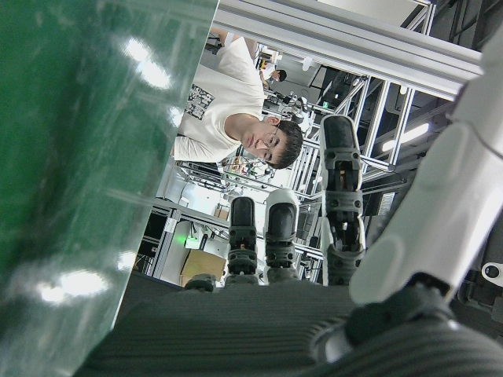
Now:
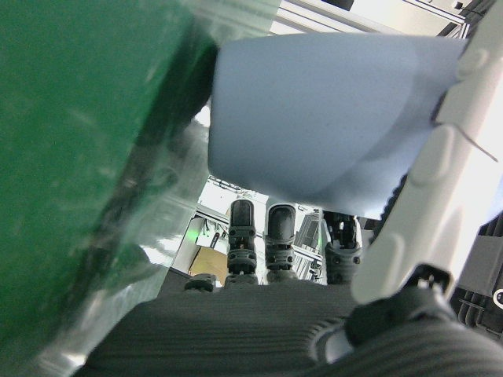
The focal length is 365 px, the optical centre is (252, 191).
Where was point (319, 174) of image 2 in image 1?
moved
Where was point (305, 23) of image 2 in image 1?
[264, 13]
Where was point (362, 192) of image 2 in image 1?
moved
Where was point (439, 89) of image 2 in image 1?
hidden
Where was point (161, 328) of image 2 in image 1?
on the gripper
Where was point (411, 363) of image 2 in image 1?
on the gripper
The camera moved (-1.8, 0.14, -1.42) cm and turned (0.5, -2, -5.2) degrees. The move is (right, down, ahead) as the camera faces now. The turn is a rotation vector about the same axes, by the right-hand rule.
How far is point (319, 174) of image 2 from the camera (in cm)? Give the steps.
In image 1: it moved, so can't triangulate
Depth by eye ≈ 15.1 cm
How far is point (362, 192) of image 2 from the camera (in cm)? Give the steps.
In image 1: it moved, so can't triangulate
Depth by eye ≈ 15.2 cm
